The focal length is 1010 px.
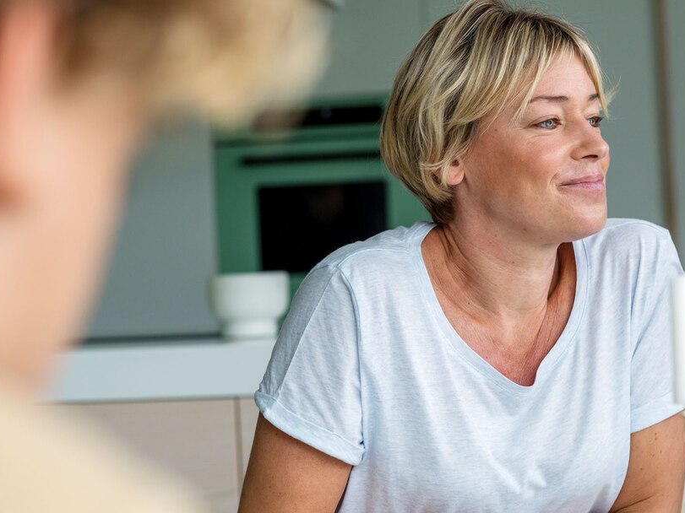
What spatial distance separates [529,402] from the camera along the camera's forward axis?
1343 mm

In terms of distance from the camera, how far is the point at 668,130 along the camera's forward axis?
10.9 ft

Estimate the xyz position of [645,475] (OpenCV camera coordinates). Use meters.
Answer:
(0.41, 0.30, 1.39)

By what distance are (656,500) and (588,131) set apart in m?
0.51

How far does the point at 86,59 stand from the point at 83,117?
0.05 feet

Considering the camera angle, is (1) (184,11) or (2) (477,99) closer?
(1) (184,11)

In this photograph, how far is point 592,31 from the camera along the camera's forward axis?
11.2ft

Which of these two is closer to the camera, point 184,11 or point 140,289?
point 184,11

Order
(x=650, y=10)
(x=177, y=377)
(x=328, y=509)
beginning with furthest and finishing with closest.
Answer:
(x=650, y=10)
(x=177, y=377)
(x=328, y=509)

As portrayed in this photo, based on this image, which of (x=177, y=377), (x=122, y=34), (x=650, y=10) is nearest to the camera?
(x=122, y=34)

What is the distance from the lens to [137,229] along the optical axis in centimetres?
361

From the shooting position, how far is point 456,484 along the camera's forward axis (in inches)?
51.6

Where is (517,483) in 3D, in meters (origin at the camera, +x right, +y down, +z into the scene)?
(0.23, 0.29, 1.32)

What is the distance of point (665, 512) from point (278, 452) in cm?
54

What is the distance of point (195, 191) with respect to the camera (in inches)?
140

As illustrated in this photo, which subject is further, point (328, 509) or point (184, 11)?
point (328, 509)

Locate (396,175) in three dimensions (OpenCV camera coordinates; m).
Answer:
(0.08, -0.13, 1.58)

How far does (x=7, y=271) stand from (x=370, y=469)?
3.61 ft

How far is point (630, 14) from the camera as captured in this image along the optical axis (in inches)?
132

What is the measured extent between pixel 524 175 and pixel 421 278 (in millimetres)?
209

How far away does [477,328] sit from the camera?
4.64ft

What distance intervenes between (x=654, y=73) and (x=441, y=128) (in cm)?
213

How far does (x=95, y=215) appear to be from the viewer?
0.98ft
